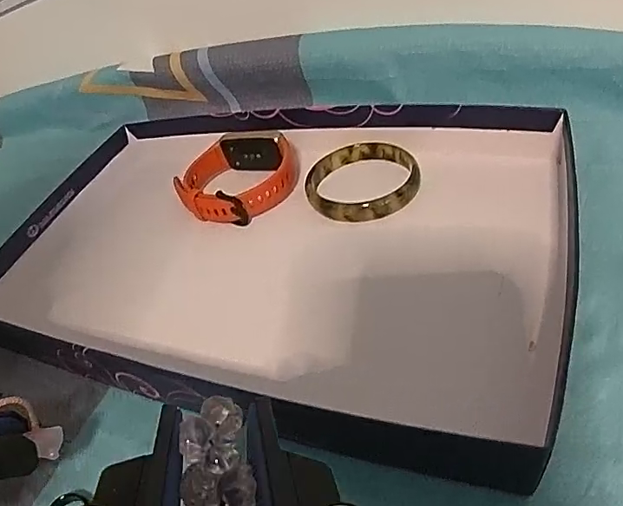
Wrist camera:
The depth of the point at (102, 394) exceeds that of the point at (616, 312) by 31 millimetres.
The z-distance from the camera to the point at (385, 380) is 193 millimetres.
The point at (455, 279) is at a depth of 221 millimetres.
The range from the camera to the point at (461, 233) is 241 millimetres.
Looking at the point at (85, 73) and the point at (356, 502), the camera sits closer to the point at (356, 502).
